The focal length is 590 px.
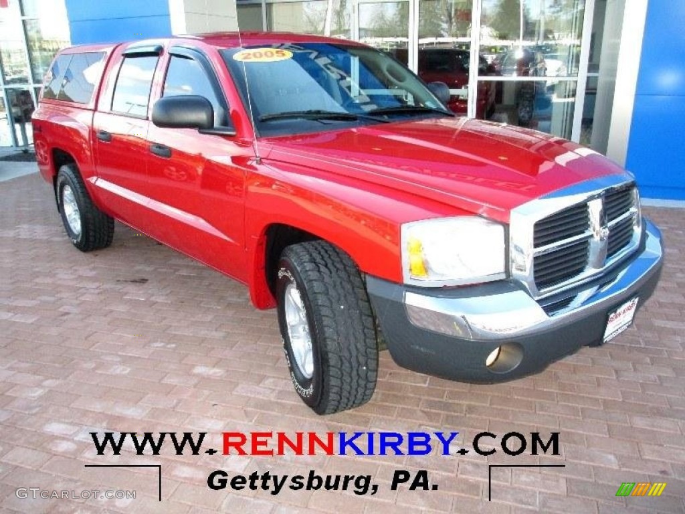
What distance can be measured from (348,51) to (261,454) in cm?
262

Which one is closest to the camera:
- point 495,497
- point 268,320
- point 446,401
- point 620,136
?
point 495,497

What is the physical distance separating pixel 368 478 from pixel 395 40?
855cm

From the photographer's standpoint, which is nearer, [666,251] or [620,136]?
[666,251]

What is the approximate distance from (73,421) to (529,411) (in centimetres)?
235

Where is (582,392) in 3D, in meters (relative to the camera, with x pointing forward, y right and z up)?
(3.17, 1.30, -0.73)

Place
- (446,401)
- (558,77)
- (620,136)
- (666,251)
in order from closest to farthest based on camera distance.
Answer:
1. (446,401)
2. (666,251)
3. (620,136)
4. (558,77)

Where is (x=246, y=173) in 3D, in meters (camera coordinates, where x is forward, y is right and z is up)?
(3.11, -0.51, 0.44)

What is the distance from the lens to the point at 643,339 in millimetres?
3727

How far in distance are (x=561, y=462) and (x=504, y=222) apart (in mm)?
1163

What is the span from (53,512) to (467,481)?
1745 mm

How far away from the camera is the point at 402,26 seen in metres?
9.65

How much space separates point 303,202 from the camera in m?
2.72

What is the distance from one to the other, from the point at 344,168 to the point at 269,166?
48cm

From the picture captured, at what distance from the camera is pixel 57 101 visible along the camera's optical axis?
18.3ft

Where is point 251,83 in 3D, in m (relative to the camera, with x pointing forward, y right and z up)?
(3.31, -0.51, 0.98)

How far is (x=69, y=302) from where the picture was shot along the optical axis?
4.56 m

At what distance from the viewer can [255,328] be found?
13.1 feet

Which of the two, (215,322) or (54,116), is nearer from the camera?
(215,322)

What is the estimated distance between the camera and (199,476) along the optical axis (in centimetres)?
262

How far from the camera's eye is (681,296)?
4.34 meters

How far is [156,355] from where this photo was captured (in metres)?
3.69

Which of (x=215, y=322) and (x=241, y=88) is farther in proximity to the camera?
(x=215, y=322)
